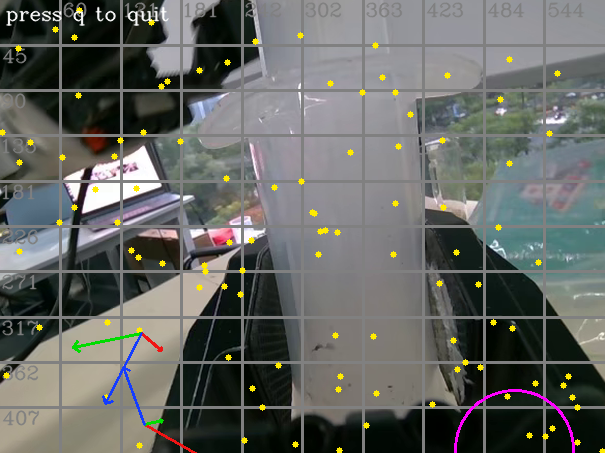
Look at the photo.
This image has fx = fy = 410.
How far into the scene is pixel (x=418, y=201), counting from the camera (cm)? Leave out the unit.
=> 8
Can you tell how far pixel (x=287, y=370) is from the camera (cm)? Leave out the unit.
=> 8
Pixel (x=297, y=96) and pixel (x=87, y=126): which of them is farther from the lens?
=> pixel (x=87, y=126)
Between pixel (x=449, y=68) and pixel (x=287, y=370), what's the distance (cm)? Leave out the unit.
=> 7
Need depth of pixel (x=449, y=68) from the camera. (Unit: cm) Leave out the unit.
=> 7
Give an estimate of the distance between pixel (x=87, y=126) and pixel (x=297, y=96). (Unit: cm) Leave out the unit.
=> 13
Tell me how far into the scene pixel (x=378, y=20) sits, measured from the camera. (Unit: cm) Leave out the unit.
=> 8
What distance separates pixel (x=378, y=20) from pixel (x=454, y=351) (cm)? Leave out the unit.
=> 6
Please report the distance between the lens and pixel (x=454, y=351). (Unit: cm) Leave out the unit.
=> 7
